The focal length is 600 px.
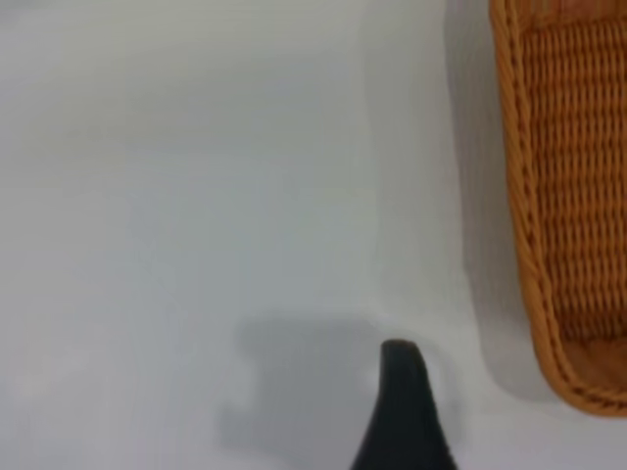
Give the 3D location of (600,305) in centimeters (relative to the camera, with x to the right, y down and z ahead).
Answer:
(18.4, 4.2, 39.9)

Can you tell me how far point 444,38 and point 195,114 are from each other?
0.193 m

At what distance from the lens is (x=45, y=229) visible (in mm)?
438

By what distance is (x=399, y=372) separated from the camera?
0.109 meters

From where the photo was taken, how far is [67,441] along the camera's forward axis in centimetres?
41.2

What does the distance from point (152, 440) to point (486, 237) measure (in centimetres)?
26.8

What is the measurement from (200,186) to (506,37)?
228mm

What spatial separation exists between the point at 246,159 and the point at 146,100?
8.9 cm

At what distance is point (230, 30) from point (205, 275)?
0.188 meters

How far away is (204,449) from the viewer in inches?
16.01

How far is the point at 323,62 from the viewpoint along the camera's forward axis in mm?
450

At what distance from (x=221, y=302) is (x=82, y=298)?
0.099 meters

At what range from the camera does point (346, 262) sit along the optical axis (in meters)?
0.424

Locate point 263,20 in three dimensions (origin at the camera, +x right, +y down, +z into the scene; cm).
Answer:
(-4.3, -16.9, 45.8)

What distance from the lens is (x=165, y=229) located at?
434 millimetres

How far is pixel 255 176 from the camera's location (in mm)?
438

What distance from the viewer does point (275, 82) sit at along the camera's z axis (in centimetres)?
44.9

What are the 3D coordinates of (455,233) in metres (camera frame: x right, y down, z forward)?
(0.095, -0.006, 0.424)
